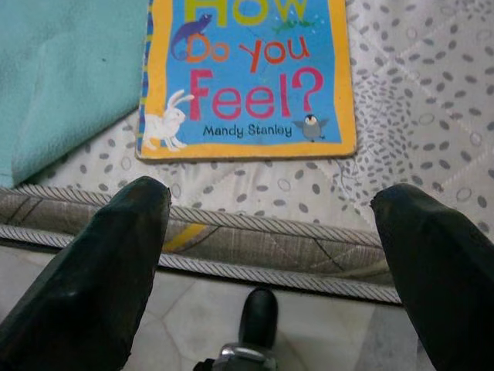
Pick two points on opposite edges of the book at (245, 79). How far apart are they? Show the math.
True span ~ 18.6 cm
Endpoints: (142, 79), (351, 79)
Span in pixels = 351 - 142 = 209 px
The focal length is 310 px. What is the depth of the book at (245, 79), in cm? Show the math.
Distance = focal length * true span / span in pixels = 310 * 18.6 / 209 = 27.6 cm
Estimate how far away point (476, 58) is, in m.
0.26
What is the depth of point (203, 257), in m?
0.27
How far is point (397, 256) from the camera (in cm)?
8.6
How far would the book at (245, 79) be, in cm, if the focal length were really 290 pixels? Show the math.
Distance = focal length * true span / span in pixels = 290 * 18.6 / 209 = 25.8 cm
